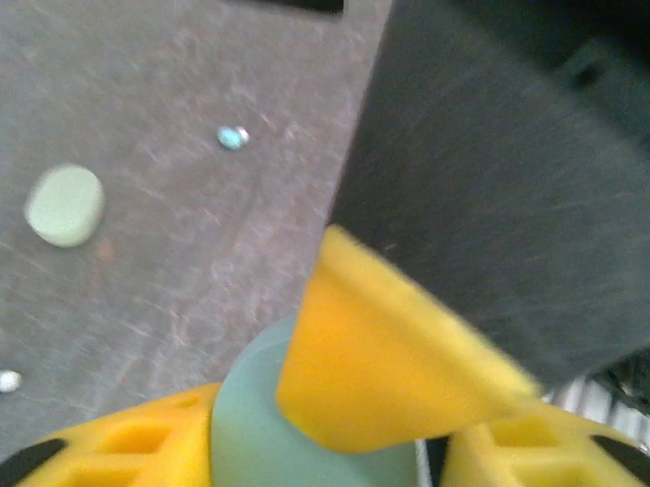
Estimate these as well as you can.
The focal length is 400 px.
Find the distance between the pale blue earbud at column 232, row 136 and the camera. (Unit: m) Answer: That's 0.366 metres.
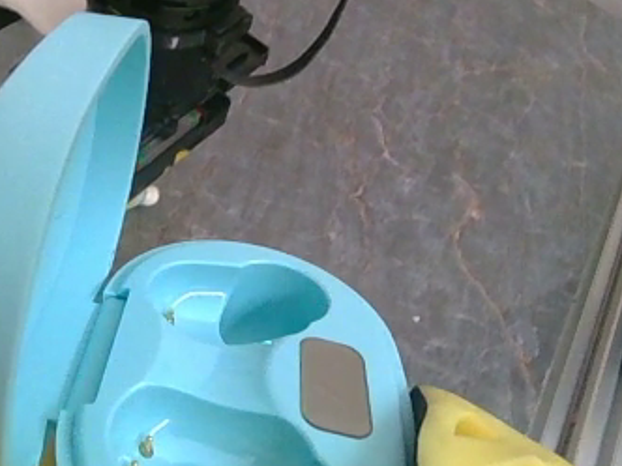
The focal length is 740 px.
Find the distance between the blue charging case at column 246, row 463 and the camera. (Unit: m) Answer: That's 0.083 metres.
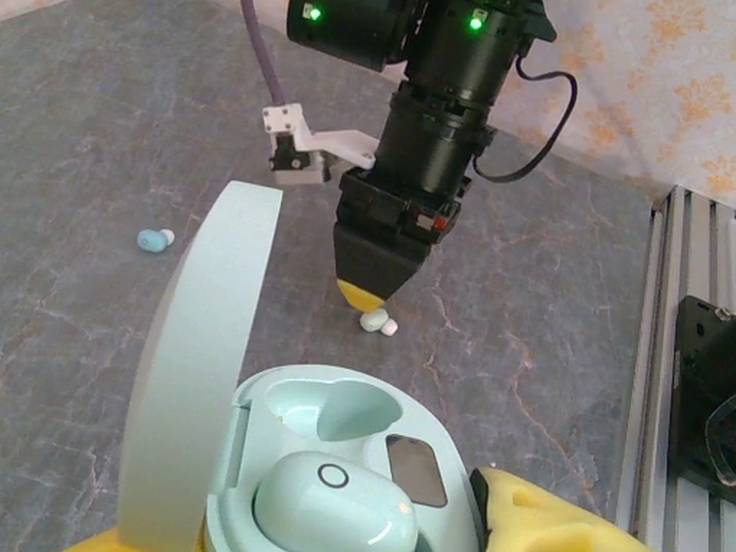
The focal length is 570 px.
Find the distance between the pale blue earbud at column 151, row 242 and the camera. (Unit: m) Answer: That's 0.408 metres.
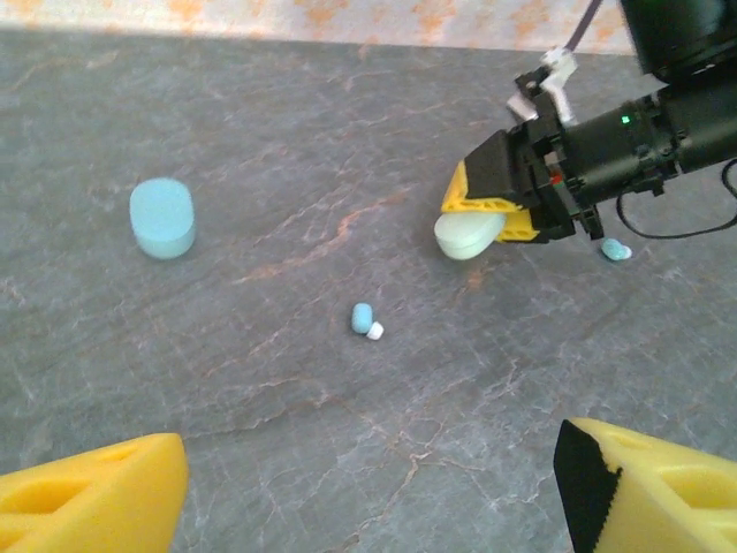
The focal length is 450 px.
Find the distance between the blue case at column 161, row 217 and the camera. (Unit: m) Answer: That's 0.306 metres.
